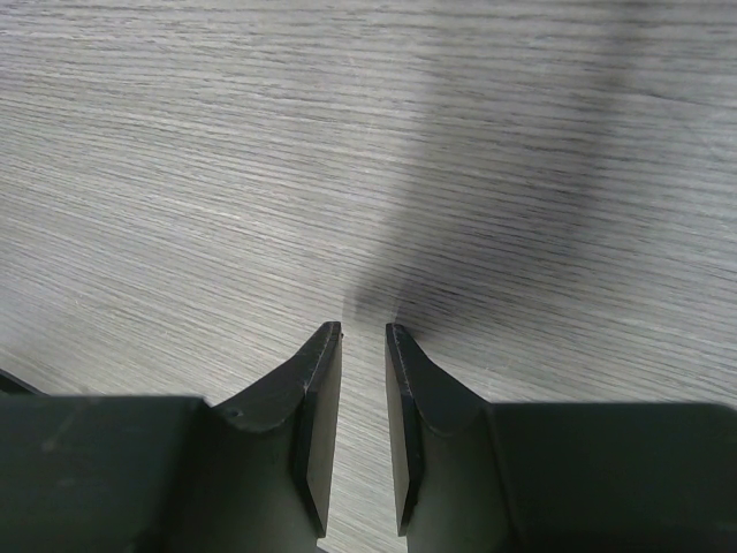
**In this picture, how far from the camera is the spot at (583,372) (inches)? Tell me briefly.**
In camera coordinates, the spot at (583,372) has a depth of 5.0 in.

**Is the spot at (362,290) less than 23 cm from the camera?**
yes

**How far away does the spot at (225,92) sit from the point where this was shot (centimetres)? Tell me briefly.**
The spot at (225,92) is at a depth of 13.6 cm.

